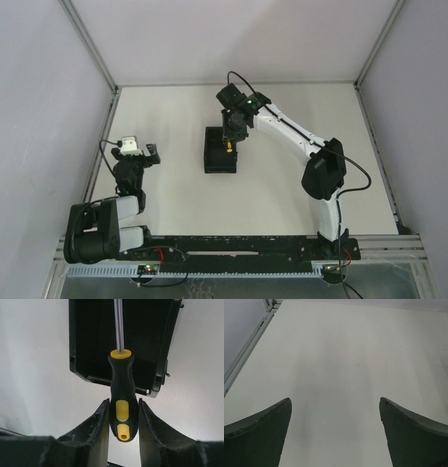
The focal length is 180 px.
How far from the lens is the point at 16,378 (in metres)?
0.39

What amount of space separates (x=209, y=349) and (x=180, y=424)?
14.5 cm

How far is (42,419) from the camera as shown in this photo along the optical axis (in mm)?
427

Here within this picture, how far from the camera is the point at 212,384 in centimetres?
26.1

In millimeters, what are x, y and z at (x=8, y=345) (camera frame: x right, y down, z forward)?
(-200, -74, 356)

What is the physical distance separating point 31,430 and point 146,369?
1.140 feet

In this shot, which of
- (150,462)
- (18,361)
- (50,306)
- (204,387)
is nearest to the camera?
(150,462)

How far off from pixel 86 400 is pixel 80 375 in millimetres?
111

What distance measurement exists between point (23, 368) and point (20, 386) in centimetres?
5.1

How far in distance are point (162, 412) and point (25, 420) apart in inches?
13.37

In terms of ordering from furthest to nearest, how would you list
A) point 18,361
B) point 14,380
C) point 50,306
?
point 14,380
point 18,361
point 50,306

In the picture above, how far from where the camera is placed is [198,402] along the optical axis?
0.927 feet

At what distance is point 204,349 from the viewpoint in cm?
24.3

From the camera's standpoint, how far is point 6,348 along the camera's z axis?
36.2cm

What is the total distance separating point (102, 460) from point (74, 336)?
0.565 feet

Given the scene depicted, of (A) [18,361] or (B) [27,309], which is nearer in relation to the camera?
(B) [27,309]

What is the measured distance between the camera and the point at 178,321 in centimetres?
23.8

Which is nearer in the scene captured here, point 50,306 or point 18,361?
point 50,306

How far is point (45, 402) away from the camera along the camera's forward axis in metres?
0.40

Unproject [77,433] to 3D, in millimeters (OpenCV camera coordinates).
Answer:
(-15, 23, 79)

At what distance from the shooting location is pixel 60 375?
0.35 m

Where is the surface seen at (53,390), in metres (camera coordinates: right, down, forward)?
(-0.120, 0.016, 0.374)
